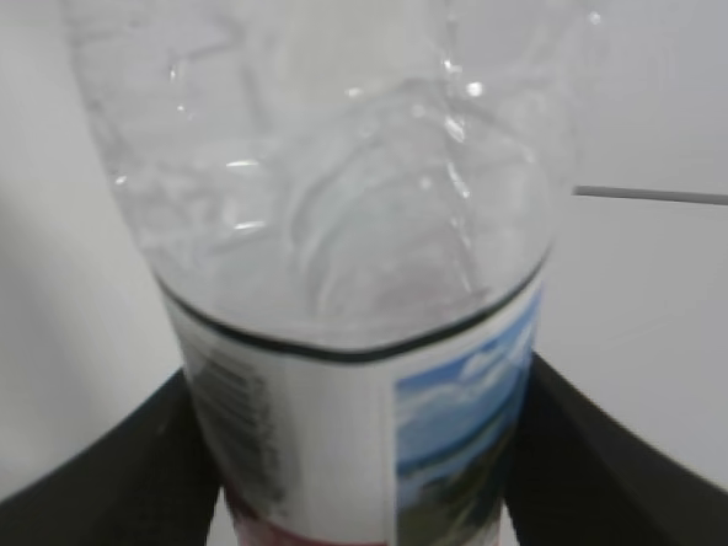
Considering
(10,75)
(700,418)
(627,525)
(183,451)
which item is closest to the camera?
(627,525)

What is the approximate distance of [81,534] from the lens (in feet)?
0.210

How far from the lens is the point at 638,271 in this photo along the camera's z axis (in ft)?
1.132

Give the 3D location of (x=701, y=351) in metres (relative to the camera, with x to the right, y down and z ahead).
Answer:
(0.179, 0.041, 0.323)

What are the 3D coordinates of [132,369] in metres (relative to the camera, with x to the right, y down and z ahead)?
(-0.130, 0.054, 0.342)

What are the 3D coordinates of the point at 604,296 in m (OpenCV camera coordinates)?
(0.134, 0.013, 0.336)

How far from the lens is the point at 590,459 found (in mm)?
80

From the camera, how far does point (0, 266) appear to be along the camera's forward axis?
0.260 metres

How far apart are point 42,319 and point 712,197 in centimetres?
37.8

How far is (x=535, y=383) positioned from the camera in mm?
100

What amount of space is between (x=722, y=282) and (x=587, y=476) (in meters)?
0.317

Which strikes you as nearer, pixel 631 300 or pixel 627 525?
pixel 627 525

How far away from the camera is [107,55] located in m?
0.288

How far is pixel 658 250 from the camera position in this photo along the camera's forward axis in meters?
0.352

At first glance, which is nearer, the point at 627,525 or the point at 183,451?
the point at 627,525

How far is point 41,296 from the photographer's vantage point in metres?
0.281

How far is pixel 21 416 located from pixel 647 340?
0.310m

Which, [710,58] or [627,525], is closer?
[627,525]

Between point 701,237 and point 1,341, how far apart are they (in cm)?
36.9

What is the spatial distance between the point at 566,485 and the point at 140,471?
57 millimetres

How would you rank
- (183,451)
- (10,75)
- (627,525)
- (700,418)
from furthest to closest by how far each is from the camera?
1. (700,418)
2. (10,75)
3. (183,451)
4. (627,525)

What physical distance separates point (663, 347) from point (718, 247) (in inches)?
3.09

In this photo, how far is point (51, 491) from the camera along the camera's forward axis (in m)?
0.073
